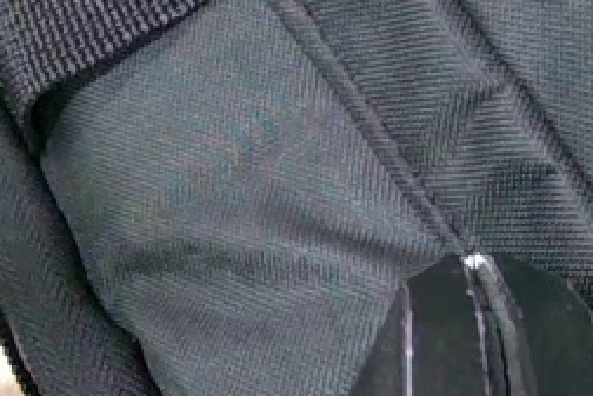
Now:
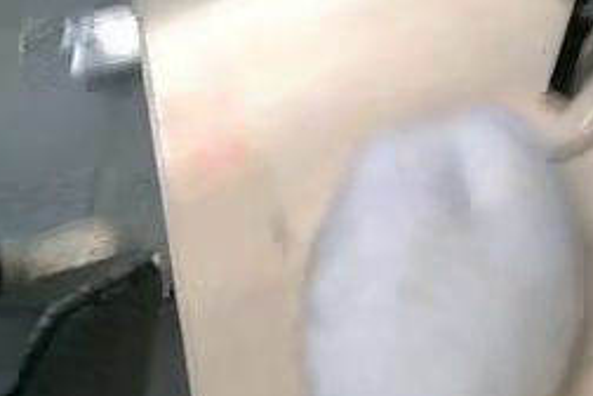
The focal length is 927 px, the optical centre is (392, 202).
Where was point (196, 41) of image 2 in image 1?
out of view
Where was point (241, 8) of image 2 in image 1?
out of view
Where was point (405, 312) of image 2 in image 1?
out of view
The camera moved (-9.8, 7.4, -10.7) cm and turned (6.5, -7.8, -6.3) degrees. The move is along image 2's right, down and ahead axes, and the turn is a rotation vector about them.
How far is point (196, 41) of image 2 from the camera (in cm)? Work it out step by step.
Same point in image 1: out of view, so can't triangulate
Depth by eye ≈ 26.6 cm
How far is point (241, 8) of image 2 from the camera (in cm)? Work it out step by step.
Same point in image 1: out of view, so can't triangulate
Depth by eye ≈ 26.8 cm
